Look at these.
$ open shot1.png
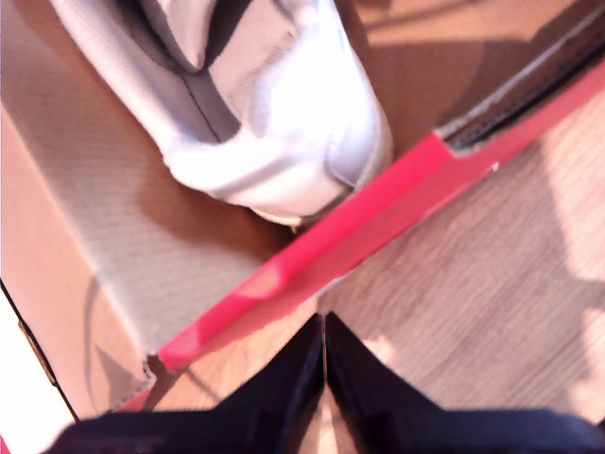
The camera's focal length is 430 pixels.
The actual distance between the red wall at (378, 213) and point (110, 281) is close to 7.5 cm.
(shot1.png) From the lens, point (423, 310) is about 19.3 cm away.
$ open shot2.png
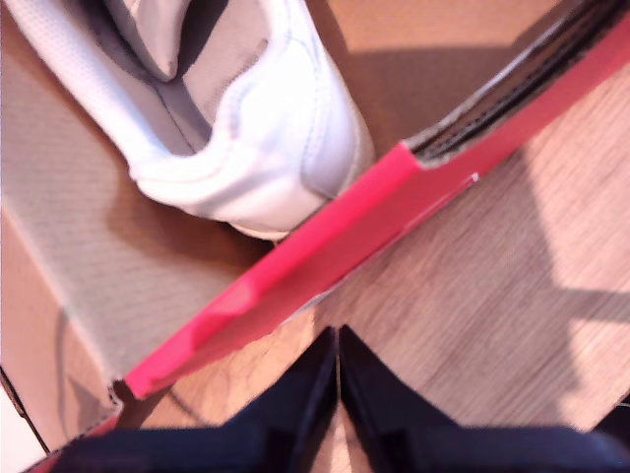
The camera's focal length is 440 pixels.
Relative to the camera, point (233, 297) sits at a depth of 9.2 cm.
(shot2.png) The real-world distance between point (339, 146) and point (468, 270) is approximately 8.1 cm.
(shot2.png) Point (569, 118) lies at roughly 17.2 cm from the camera.
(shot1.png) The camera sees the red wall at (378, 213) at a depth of 8.2 cm.
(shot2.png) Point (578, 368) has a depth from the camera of 17.5 cm.
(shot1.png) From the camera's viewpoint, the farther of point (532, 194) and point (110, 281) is point (532, 194).
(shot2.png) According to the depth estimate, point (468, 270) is 18.7 cm from the camera.
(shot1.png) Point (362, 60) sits 19.7 cm from the camera.
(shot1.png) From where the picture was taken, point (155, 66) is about 16.9 cm away.
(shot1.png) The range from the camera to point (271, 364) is 9.8 cm.
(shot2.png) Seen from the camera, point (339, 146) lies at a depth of 14.7 cm.
